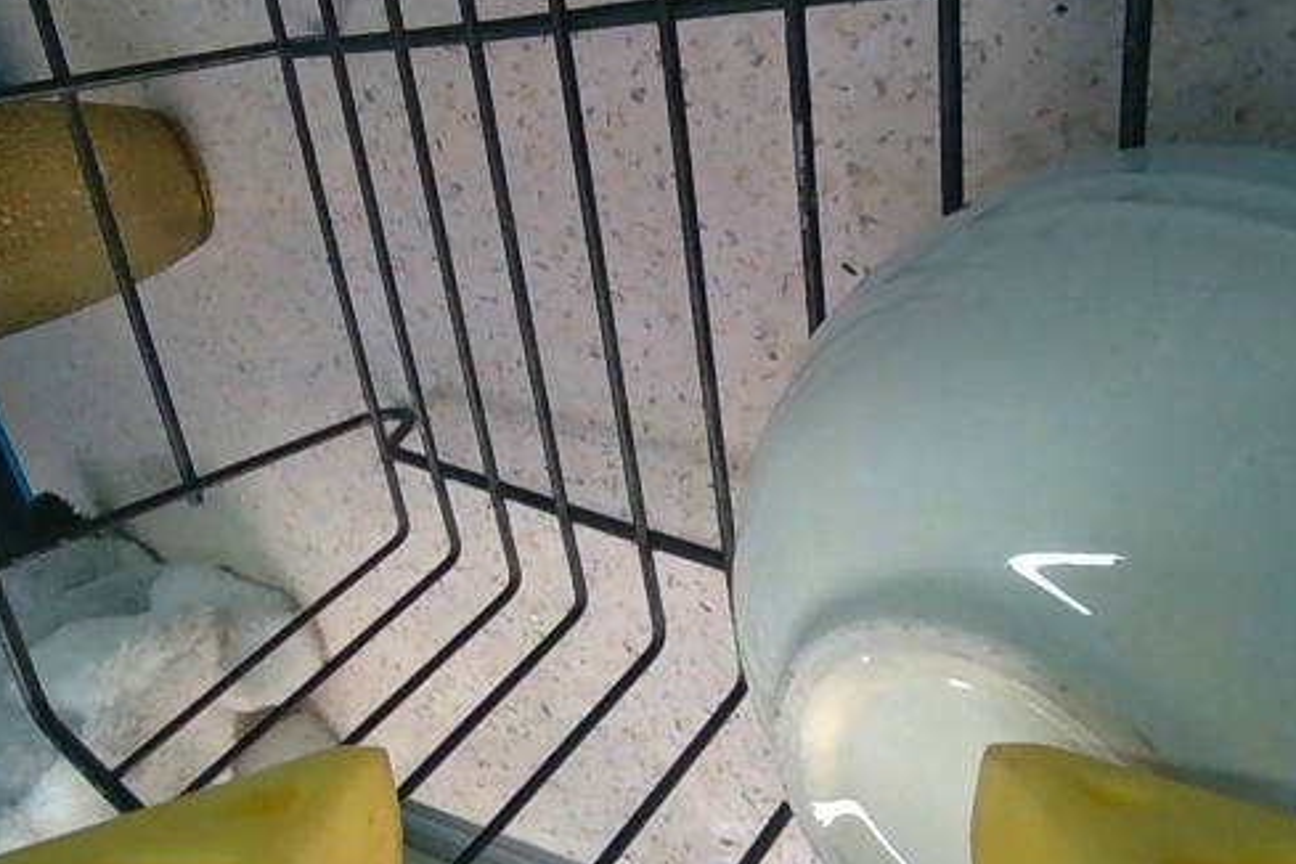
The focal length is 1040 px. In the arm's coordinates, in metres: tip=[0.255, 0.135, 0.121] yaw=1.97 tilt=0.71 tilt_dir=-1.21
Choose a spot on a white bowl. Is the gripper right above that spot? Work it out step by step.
White bowl: pixel (1143, 457)
Where the gripper would land: (816, 681)
Offset right in the image ≈ 0.025 m
Offset up in the image ≈ 0.032 m
Image right, in the arm's axes = (cos(yaw), sin(yaw)) = (cos(1.97), sin(1.97)) = (-0.389, 0.921)
Image up, in the arm's axes = (-sin(yaw), cos(yaw)) = (-0.921, -0.389)
Move = offset right × image right + offset up × image up = 0.025 × (-0.389, 0.921) + 0.032 × (-0.921, -0.389) = (-0.039, 0.011) m
Goal = tip + move = (0.255, 0.135) + (-0.039, 0.011) = (0.216, 0.146) m
Distance to move = √((-0.039)² + 0.011²) = 0.041 m
Lined up (within 0.02 m)? 0.041 ≥ 0.02, so no
